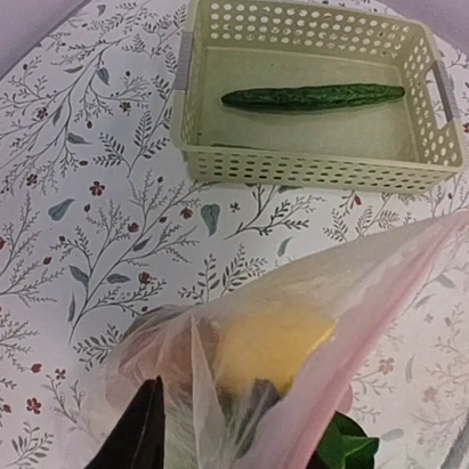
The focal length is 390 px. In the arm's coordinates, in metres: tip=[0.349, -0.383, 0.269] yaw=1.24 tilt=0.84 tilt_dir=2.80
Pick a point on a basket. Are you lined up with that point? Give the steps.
Basket: pixel (241, 43)
Spot straight below the gripper: (203, 364)
Gap right in the image ≈ 0.046 m
Gap up in the image ≈ 0.371 m
Image right, in the arm's axes = (cos(yaw), sin(yaw)) = (cos(1.24), sin(1.24)) = (0.325, 0.946)
Image up, in the arm's axes = (-sin(yaw), cos(yaw)) = (-0.946, 0.325)
Move = gap right * image right + gap up * image up = 0.046 * (0.325, 0.946) + 0.371 * (-0.946, 0.325) = (-0.336, 0.164) m
New position = tip + move = (0.349, -0.383) + (-0.336, 0.164) = (0.013, -0.219) m
Length of the move = sqrt((-0.336)^2 + 0.164^2) = 0.374 m
Lined up (within 0.02 m)? 0.374 >= 0.02, so no
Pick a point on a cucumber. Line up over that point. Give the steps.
Cucumber: pixel (322, 97)
Spot straight below the gripper: (203, 364)
Gap right in the image ≈ 0.133 m
Gap up in the image ≈ 0.278 m
Image right, in the arm's axes = (cos(yaw), sin(yaw)) = (cos(1.24), sin(1.24)) = (0.325, 0.946)
Image up, in the arm's axes = (-sin(yaw), cos(yaw)) = (-0.946, 0.325)
Move = gap right * image right + gap up * image up = 0.133 * (0.325, 0.946) + 0.278 * (-0.946, 0.325) = (-0.220, 0.216) m
New position = tip + move = (0.349, -0.383) + (-0.220, 0.216) = (0.129, -0.167) m
Length of the move = sqrt((-0.220)^2 + 0.216^2) = 0.308 m
Lined up already (within 0.02 m)? 0.308 >= 0.02, so no
